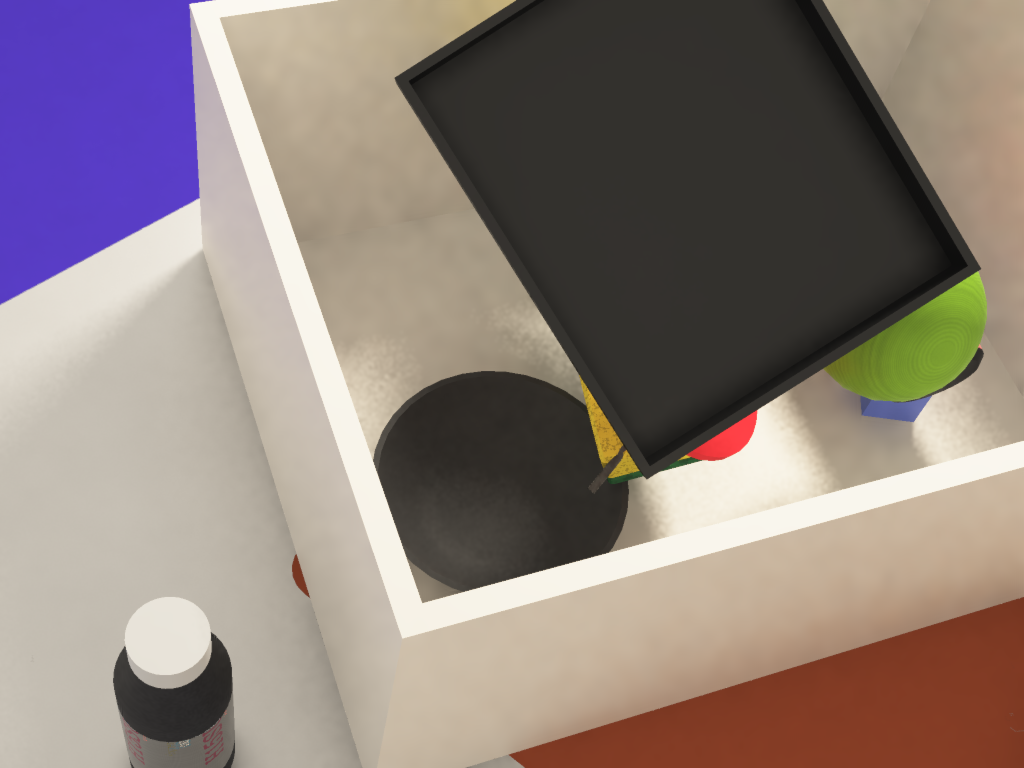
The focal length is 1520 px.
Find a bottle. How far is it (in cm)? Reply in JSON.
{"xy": [175, 689], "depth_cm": 54.9}
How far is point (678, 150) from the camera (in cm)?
60.7
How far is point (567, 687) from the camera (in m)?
0.611
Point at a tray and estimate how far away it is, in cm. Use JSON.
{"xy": [688, 198], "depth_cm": 60.9}
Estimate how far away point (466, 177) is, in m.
0.585
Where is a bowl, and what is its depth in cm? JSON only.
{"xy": [496, 480], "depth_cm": 72.8}
